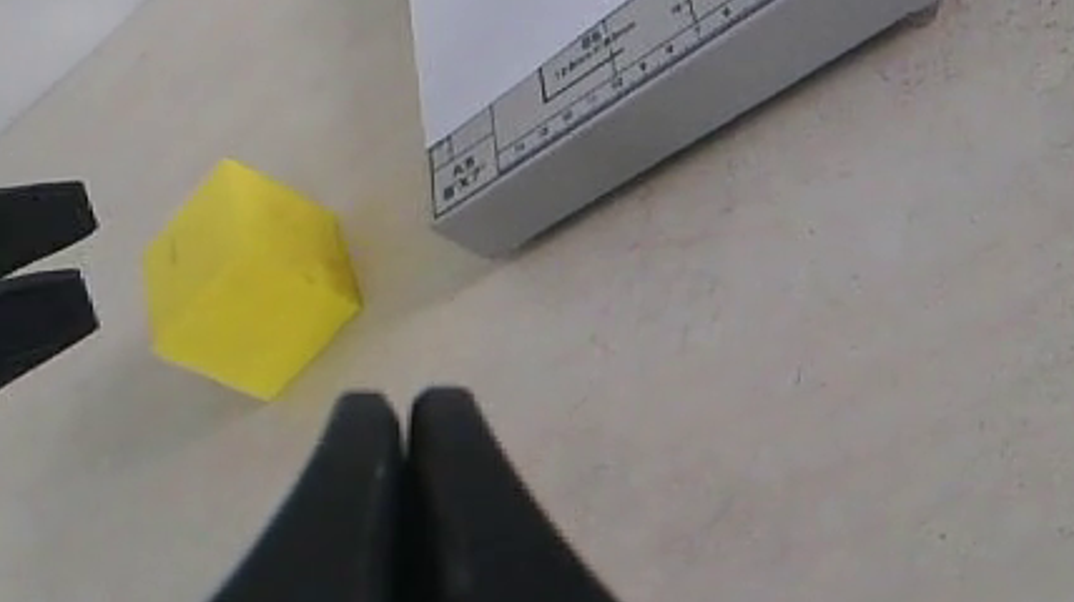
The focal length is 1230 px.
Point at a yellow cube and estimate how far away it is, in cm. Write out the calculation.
Pixel: (249, 269)
Endpoints: (178, 365), (315, 204)
Size in the image = sqrt((315 - 178)**2 + (365 - 204)**2) = 211 px
Real size ~ 8.6 cm
Distance from the camera = focal length * real size / size in the image = 1230 * 8.6 / 211 = 50.1 cm
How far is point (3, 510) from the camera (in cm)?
65.3
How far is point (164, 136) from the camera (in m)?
0.720
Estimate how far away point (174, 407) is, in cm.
57.1
